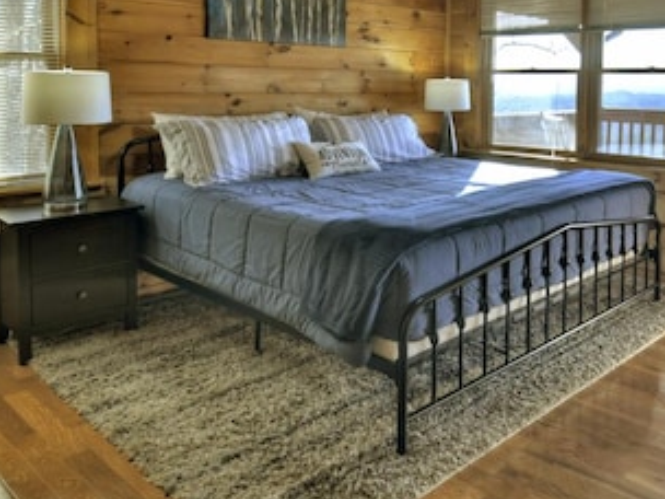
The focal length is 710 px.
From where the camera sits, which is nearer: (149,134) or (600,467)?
(600,467)

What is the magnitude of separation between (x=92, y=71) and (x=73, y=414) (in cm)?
184

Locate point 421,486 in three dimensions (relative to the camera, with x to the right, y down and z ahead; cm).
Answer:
(29, 74, 232)

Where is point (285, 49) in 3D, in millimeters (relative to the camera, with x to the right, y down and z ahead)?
(-302, -1350, 4829)

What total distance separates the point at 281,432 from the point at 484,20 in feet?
12.9

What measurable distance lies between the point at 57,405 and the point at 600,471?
210cm

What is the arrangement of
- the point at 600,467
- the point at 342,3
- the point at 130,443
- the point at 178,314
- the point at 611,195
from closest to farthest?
the point at 600,467 → the point at 130,443 → the point at 611,195 → the point at 178,314 → the point at 342,3

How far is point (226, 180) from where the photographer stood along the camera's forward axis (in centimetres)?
388

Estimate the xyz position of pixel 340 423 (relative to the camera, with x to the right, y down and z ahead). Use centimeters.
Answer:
(5, 64, 276)

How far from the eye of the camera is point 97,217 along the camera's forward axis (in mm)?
3688

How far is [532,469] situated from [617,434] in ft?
1.32

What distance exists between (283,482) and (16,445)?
102cm

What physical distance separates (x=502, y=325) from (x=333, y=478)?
1343 millimetres

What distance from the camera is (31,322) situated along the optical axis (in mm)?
3602

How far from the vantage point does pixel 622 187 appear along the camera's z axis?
3512 mm

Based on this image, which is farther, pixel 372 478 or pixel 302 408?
pixel 302 408

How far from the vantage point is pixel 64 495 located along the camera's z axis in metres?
2.49

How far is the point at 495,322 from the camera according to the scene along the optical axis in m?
3.27

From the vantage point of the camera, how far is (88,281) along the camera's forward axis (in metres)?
3.74

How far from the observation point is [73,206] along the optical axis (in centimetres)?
377

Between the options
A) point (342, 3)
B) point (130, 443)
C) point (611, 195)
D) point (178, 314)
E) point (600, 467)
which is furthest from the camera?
point (342, 3)

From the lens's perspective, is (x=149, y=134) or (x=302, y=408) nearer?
(x=302, y=408)

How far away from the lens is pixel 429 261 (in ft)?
8.19
